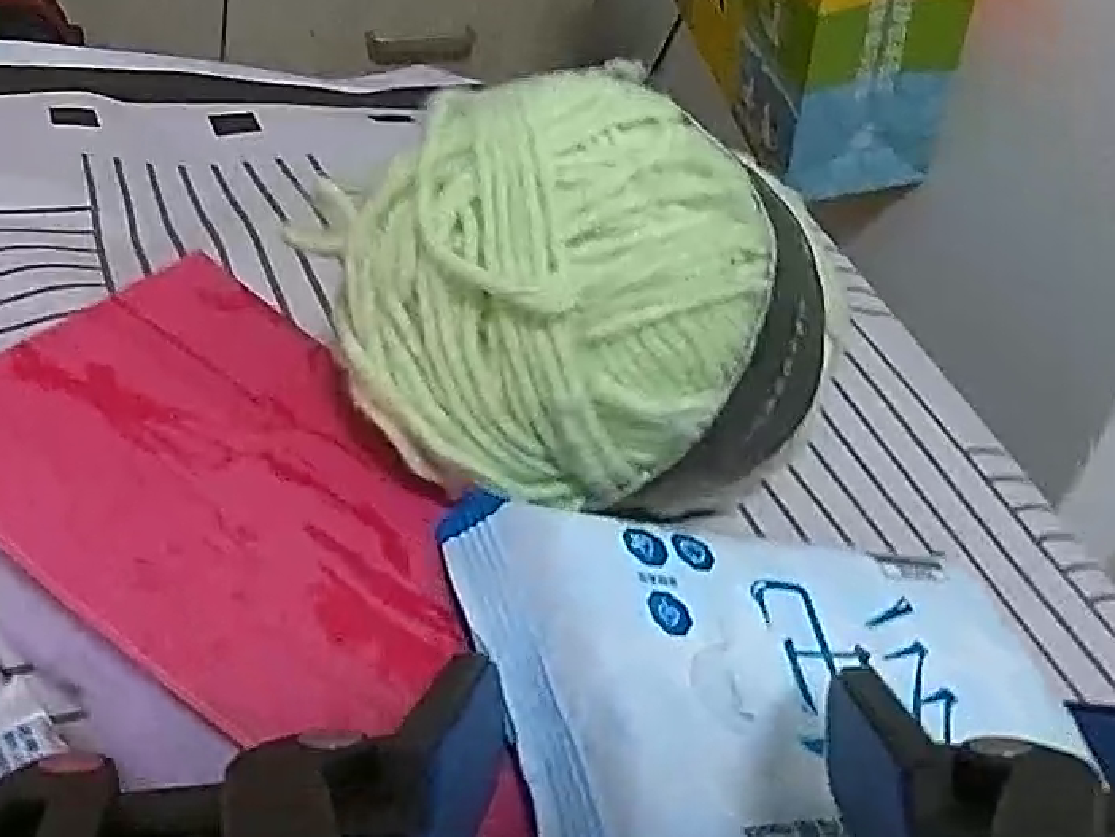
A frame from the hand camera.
How wide is the green yarn ball where the fingers would close on it? It measures about 2.8 inches.
How far from the camera would you say the pale blue wet-wipe pack is? Approximately 6.6 inches.
The pale blue wet-wipe pack near (671, 666) is how far from the green yarn ball near (556, 278)? That's roughly 2.4 inches.
